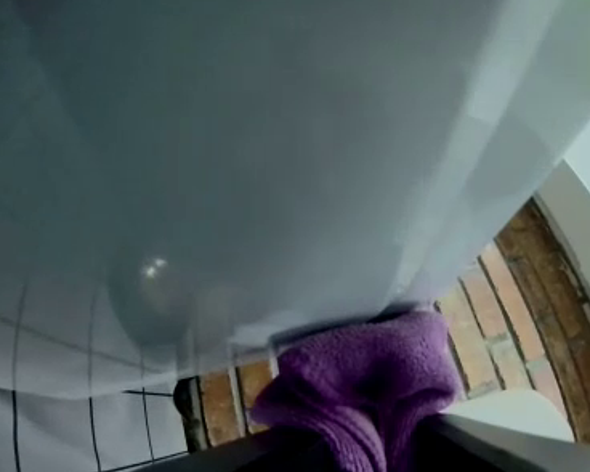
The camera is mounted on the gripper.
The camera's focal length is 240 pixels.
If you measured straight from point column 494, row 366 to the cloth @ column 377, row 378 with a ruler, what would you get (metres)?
0.320
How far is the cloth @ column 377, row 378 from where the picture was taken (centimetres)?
7.3
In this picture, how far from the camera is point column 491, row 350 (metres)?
0.243
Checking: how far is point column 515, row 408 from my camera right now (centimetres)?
11.1
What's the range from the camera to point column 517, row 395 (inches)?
4.9
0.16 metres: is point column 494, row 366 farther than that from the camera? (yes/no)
Yes
